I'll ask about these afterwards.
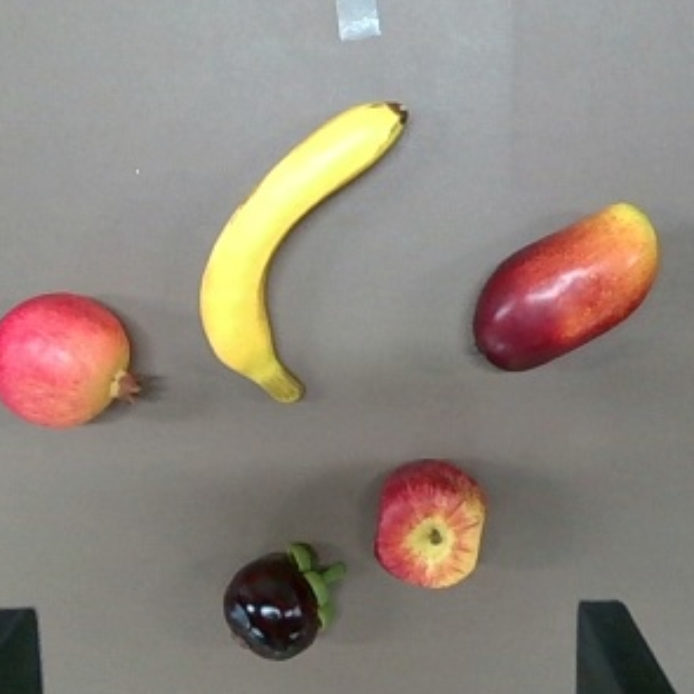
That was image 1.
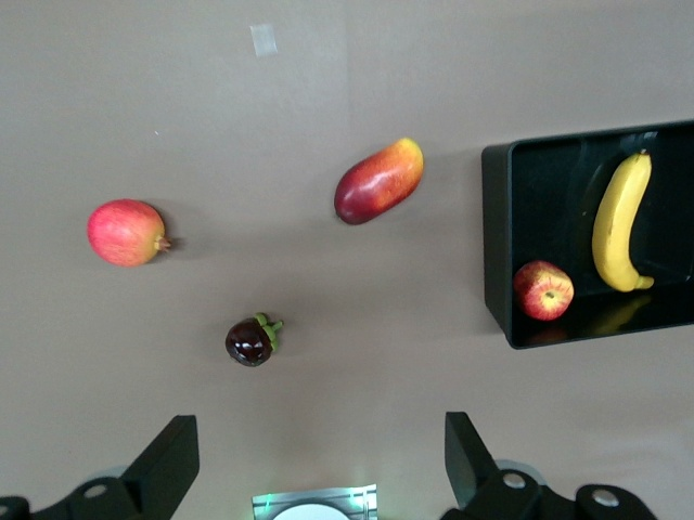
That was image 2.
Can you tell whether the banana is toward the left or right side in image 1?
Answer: left
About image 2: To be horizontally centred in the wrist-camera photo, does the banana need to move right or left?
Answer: left
